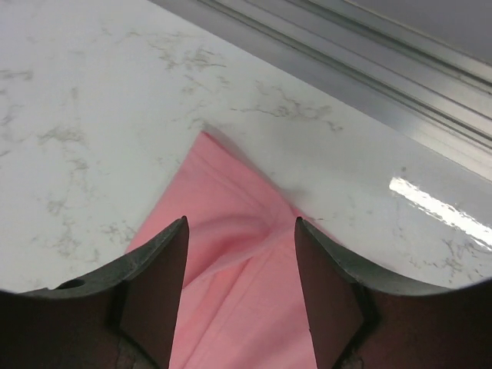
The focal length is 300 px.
Please estimate the fingertips' distance from the pink fabric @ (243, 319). About 14.7 cm
